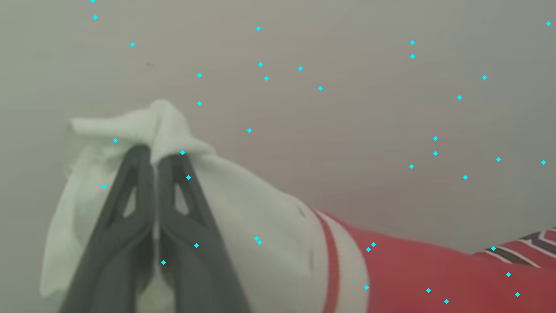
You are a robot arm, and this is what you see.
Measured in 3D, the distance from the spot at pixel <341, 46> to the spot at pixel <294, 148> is 8 centimeters.
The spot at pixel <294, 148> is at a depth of 33 centimeters.
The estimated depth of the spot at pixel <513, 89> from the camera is 35 centimeters.
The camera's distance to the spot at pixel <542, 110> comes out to 37 centimeters.
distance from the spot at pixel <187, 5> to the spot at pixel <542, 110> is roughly 28 centimeters
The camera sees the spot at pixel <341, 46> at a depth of 29 centimeters.
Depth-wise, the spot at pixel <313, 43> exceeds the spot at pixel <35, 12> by 6 centimeters.
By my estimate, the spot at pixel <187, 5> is 25 centimeters from the camera.
